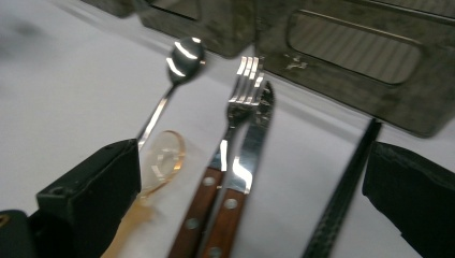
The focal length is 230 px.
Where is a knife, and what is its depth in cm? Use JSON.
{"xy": [217, 247], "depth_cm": 12.1}
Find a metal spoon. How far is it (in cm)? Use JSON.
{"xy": [185, 60], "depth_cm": 21.4}
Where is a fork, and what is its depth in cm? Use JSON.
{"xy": [241, 103], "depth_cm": 18.8}
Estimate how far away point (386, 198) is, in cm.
7.7
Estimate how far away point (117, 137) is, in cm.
18.4
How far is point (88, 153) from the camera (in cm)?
17.7
